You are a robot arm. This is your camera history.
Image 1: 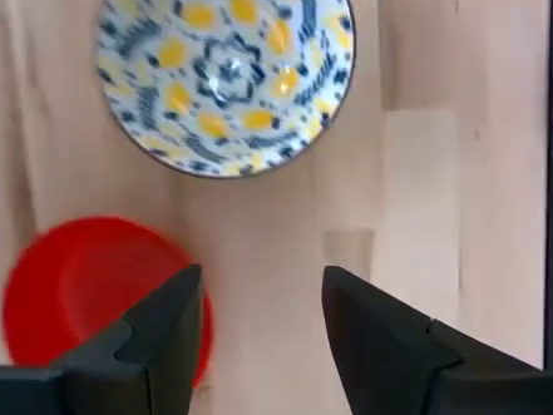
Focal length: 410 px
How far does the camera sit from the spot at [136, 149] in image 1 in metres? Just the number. 0.254
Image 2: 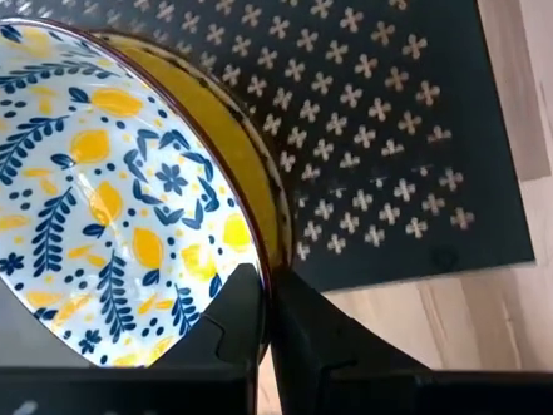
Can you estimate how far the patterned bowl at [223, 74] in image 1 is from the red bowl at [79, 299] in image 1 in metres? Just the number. 0.175
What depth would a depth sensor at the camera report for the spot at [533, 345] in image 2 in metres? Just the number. 0.348
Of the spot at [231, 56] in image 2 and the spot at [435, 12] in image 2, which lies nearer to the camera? spot at [435, 12] in image 2
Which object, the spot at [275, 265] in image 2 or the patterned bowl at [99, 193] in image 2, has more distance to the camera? patterned bowl at [99, 193] in image 2
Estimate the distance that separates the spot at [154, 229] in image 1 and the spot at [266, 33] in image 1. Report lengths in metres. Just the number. 0.137
